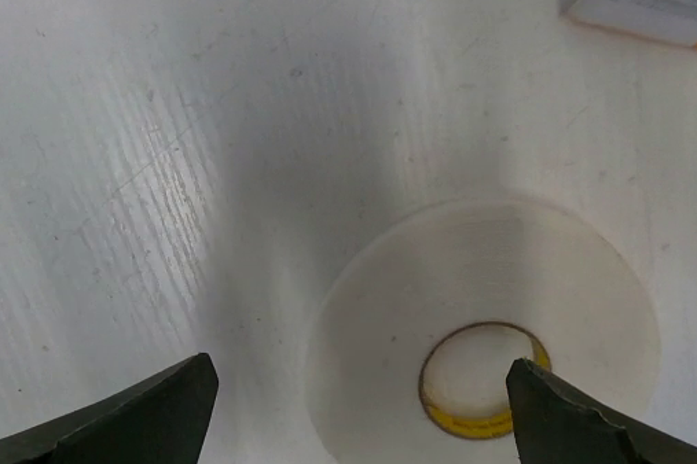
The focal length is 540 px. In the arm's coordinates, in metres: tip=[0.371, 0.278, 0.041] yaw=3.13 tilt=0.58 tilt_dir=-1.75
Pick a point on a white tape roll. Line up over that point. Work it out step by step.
White tape roll: pixel (466, 262)
Where the gripper would land: (356, 343)
Error right in the image ≈ 0.034 m
Error up in the image ≈ 0.025 m
Image right, in the arm's axes = (cos(yaw), sin(yaw)) = (cos(3.13), sin(3.13)) = (-1.000, 0.012)
Image up, in the arm's axes = (-sin(yaw), cos(yaw)) = (-0.012, -1.000)
Move = error right · image right + error up · image up = 0.034 · (-1.000, 0.012) + 0.025 · (-0.012, -1.000) = (-0.034, -0.025) m
New position = tip + move = (0.371, 0.278) + (-0.034, -0.025) = (0.337, 0.253) m
Length of the move = √((-0.034)² + (-0.025)²) = 0.042 m
Lined up already (within 0.02 m)? 0.042 ≥ 0.02, so no
